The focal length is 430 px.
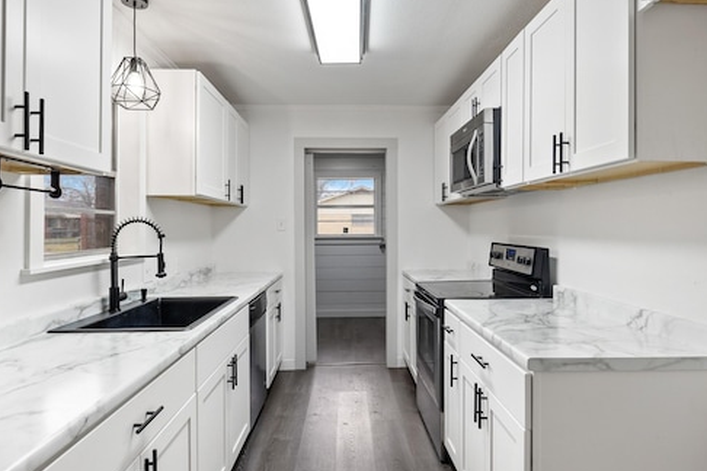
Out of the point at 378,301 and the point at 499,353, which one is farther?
the point at 378,301

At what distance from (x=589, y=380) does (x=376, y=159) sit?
15.8ft

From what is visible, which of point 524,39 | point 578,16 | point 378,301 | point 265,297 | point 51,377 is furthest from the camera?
point 378,301

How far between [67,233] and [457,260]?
2.96m

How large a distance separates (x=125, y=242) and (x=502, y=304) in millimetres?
2022

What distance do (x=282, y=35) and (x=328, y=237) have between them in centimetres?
374

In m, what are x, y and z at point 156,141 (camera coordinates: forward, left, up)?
(2.49, 1.15, 0.55)

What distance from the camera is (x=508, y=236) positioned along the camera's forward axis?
2.96 metres

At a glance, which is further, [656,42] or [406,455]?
[406,455]

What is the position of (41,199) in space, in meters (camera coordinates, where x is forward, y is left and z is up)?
(1.62, 1.18, 0.14)

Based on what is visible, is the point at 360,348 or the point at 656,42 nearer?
the point at 656,42

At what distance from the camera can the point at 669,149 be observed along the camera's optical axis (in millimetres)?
1205

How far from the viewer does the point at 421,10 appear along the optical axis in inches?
84.1

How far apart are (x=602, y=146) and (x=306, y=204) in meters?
2.81

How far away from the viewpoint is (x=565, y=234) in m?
2.17

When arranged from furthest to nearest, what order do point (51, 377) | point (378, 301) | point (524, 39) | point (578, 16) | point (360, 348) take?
point (378, 301) > point (360, 348) > point (524, 39) > point (578, 16) > point (51, 377)

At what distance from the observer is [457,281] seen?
3021 millimetres

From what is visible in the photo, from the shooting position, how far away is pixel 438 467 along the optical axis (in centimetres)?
227

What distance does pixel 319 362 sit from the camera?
13.2 feet

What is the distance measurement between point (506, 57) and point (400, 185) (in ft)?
6.01

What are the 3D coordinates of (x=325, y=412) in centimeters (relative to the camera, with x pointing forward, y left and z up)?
(293, 19, -120)

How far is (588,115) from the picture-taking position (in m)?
1.41

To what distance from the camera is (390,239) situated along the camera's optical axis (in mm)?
3847
